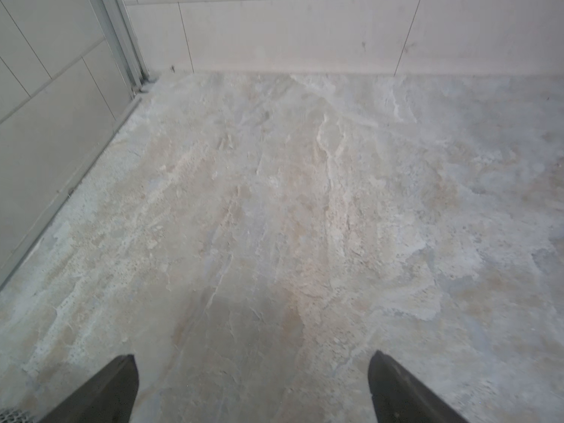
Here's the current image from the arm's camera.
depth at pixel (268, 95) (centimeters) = 32
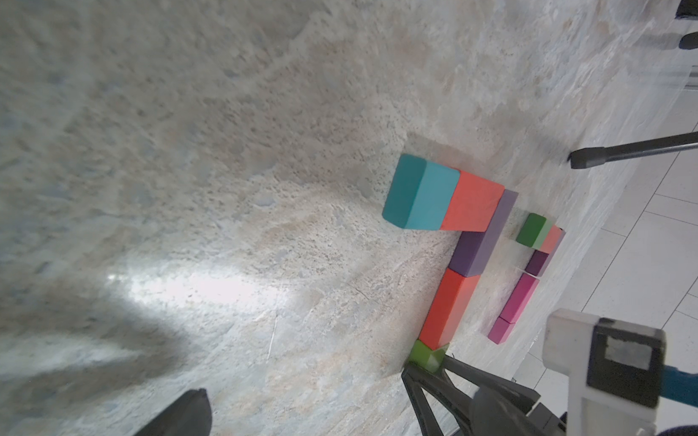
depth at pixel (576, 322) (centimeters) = 17
